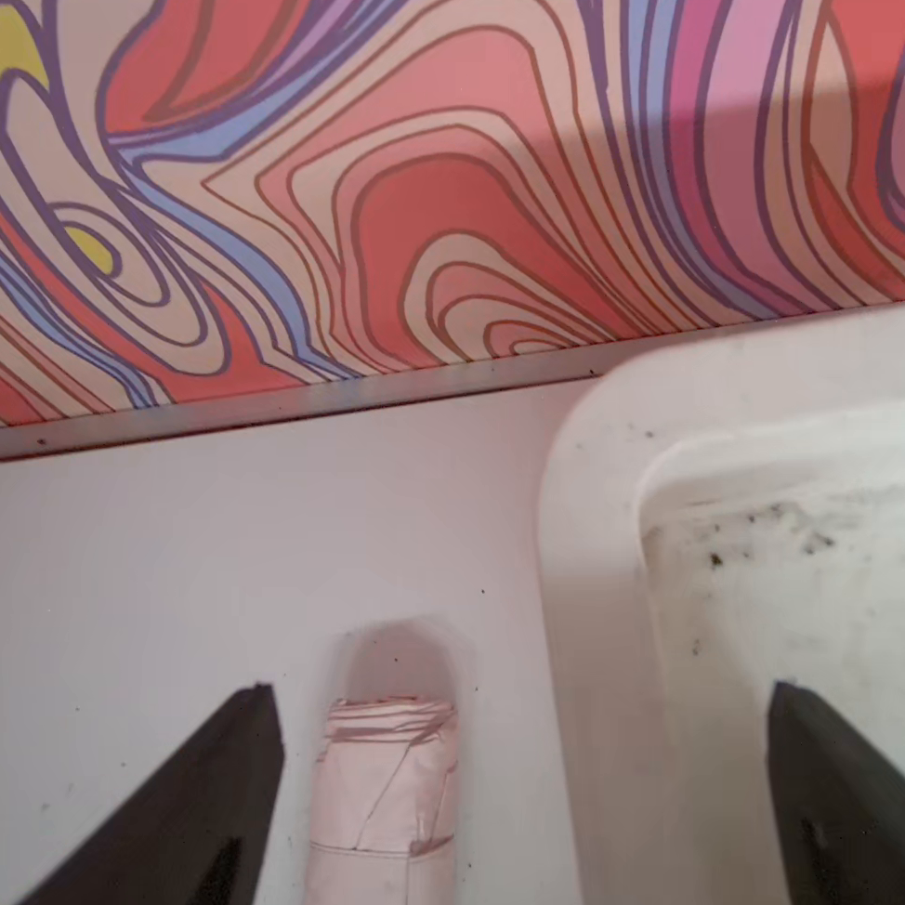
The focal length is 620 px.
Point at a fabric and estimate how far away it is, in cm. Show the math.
Pixel: (387, 767)
Endpoints: (312, 815), (455, 823)
Apparent size = √((455 − 312)² + (823 − 815)²) = 143 px
True size ≈ 6.4 cm
Depth = focal length × true size ÷ apparent size = 620 × 6.4 ÷ 143 = 27.7 cm
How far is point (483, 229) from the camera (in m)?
0.338
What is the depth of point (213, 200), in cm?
30.5
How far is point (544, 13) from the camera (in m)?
0.248
